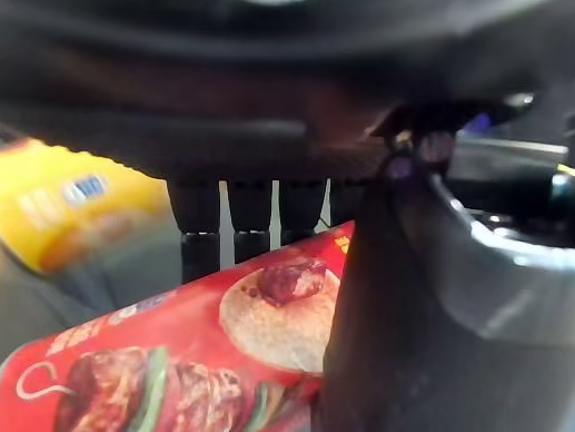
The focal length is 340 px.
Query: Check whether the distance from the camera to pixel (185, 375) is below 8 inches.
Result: Yes
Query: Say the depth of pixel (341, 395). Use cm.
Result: 7.1 centimeters
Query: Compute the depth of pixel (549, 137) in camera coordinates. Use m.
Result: 0.055 meters
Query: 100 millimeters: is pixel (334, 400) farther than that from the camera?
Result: No
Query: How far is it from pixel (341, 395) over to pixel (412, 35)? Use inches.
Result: 2.7 inches
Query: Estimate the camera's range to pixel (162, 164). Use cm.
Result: 7.2 centimeters
